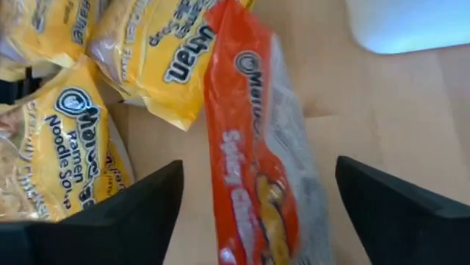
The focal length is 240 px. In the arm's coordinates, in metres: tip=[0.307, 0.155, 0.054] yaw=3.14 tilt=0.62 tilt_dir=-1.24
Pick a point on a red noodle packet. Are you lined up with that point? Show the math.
Red noodle packet: pixel (252, 154)
Going straight down, the gripper lands at: (257, 173)
Error right in the image ≈ 0.004 m
Error up in the image ≈ 0.004 m
Image right, in the arm's axes = (cos(yaw), sin(yaw)) = (cos(3.14), sin(3.14)) = (-1.000, 0.002)
Image up, in the arm's axes = (-sin(yaw), cos(yaw)) = (-0.002, -1.000)
Move = error right × image right + error up × image up = 0.004 × (-1.000, 0.002) + 0.004 × (-0.002, -1.000) = (-0.004, -0.004) m
New position = tip + move = (0.307, 0.155) + (-0.004, -0.004) = (0.303, 0.151) m
Distance to move = √((-0.004)² + (-0.004)²) = 0.006 m
Lined up (within 0.02 m)? 0.006 < 0.02, so yes
